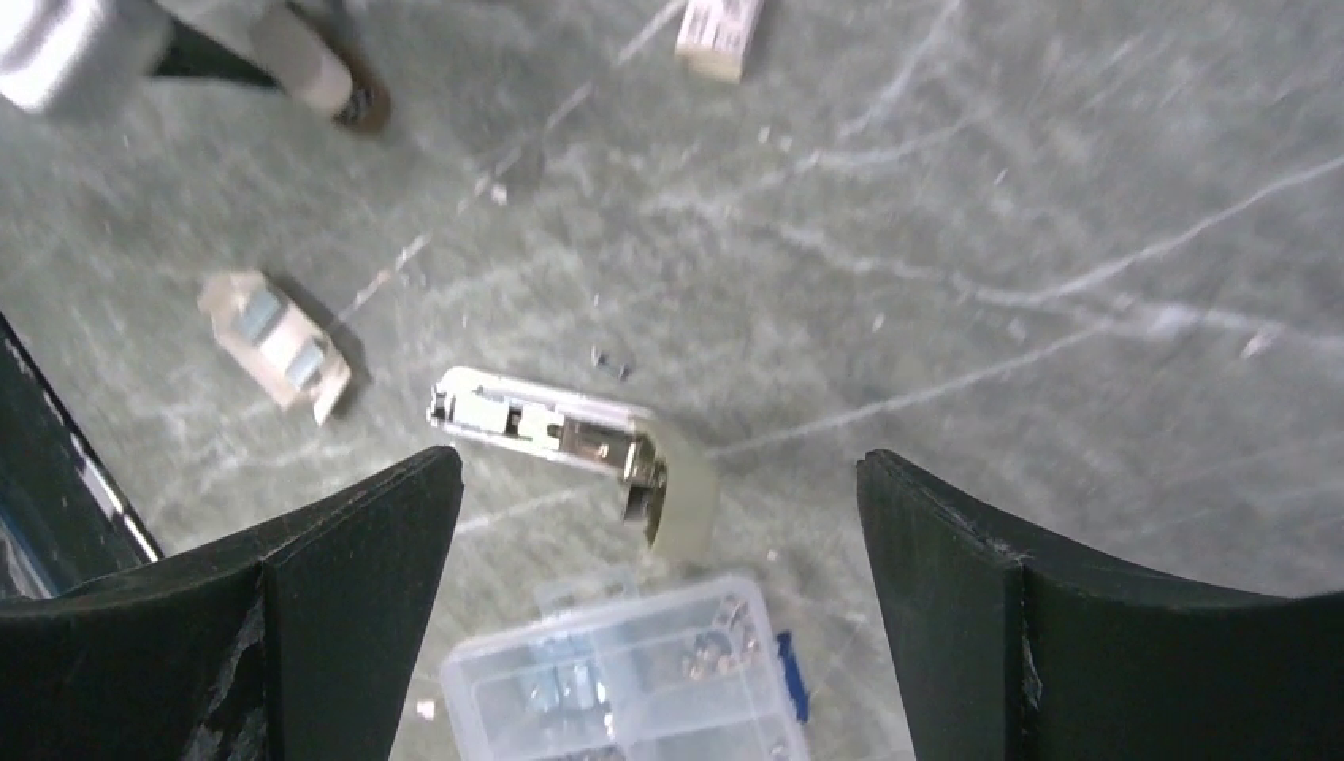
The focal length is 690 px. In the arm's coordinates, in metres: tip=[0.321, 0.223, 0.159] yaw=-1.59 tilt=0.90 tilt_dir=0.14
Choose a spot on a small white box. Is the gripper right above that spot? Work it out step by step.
Small white box: at (715, 32)
Where the gripper would land: (739, 425)
Error right in the picture: about -0.006 m
Error up in the picture: about 0.159 m
Picture right, in the arm's axes = (cos(yaw), sin(yaw)) = (cos(-1.59), sin(-1.59)) = (-0.019, -1.000)
Picture up, in the arm's axes = (-sin(yaw), cos(yaw)) = (1.000, -0.019)
Move = error right * picture right + error up * picture up = -0.006 * (-0.019, -1.000) + 0.159 * (1.000, -0.019) = (0.159, 0.003) m
Target = tip + move = (0.321, 0.223) + (0.159, 0.003) = (0.480, 0.226) m
Length of the move = sqrt(0.159^2 + 0.003^2) = 0.159 m
Lined up (within 0.02 m)? 0.159 >= 0.02, so no
